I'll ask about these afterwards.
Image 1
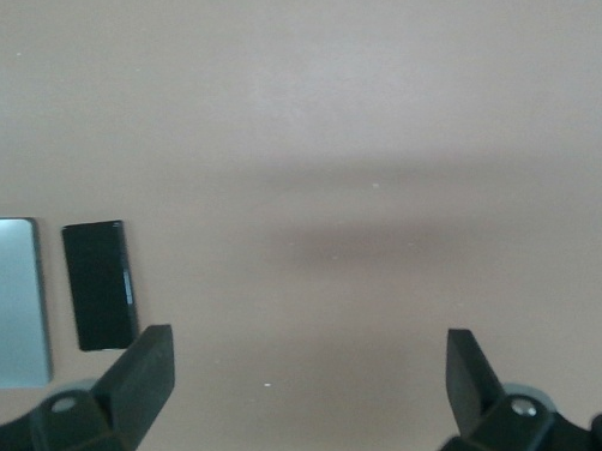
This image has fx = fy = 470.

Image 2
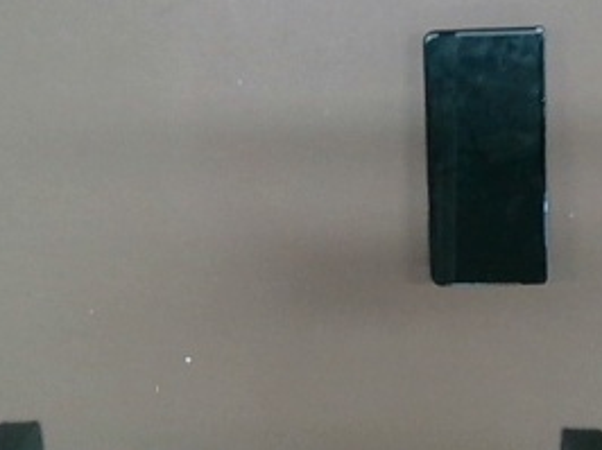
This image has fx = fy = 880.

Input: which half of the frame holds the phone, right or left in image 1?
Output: left
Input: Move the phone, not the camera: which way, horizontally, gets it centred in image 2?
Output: left
